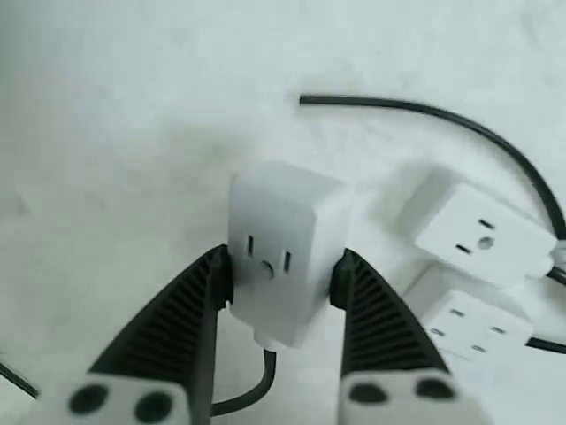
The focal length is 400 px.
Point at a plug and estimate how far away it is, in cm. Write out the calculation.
Pixel: (474, 232)
Opposite edges: (413, 196), (546, 274)
Size in pixels = sqrt((546 - 413)**2 + (274 - 196)**2) = 154 px
Physical size ~ 5.9 cm
Depth = focal length * physical size / size in pixels = 400 * 5.9 / 154 = 15.3 cm
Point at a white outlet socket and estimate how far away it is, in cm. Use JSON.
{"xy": [472, 322], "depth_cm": 16.6}
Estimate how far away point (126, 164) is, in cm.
16.2
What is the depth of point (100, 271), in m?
0.182
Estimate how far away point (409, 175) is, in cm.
15.9
